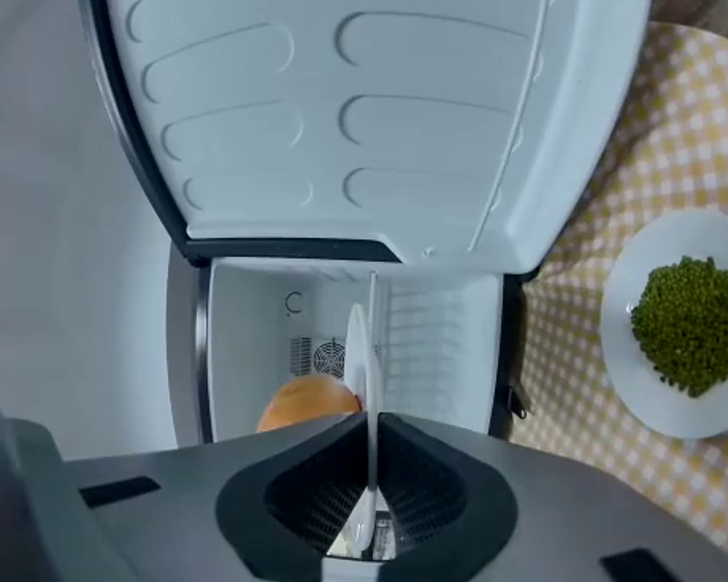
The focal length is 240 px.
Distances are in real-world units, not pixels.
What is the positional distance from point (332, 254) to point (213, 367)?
10.09 inches

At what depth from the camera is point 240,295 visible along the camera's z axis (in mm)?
381

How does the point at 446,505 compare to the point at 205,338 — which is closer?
the point at 446,505

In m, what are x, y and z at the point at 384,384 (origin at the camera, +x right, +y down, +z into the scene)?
(0.046, 0.212, 0.516)

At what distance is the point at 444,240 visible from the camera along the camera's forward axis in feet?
0.706

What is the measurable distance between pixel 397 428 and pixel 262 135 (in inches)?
9.10

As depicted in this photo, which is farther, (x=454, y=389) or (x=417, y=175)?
(x=454, y=389)

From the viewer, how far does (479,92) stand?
13.9cm

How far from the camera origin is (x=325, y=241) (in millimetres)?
250

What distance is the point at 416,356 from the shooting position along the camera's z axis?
0.511 m

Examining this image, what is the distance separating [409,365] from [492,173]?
42.4 centimetres

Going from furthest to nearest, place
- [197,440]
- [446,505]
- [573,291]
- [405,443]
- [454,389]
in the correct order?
[197,440] > [454,389] > [573,291] > [405,443] > [446,505]

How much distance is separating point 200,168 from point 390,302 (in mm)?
414

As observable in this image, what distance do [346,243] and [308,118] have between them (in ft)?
0.406

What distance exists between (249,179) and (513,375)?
15.88 inches

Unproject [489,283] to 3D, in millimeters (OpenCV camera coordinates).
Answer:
(183, -12, 326)

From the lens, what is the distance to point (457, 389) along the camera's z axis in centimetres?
42.0

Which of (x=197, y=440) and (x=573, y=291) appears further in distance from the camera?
(x=197, y=440)

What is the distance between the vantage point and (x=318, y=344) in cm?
52.0

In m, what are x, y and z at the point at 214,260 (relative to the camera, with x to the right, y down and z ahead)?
(-0.221, -0.046, 0.325)

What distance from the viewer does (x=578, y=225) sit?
0.668 ft

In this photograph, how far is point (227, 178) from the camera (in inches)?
8.18

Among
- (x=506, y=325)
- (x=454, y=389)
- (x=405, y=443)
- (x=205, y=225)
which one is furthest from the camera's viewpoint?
(x=454, y=389)
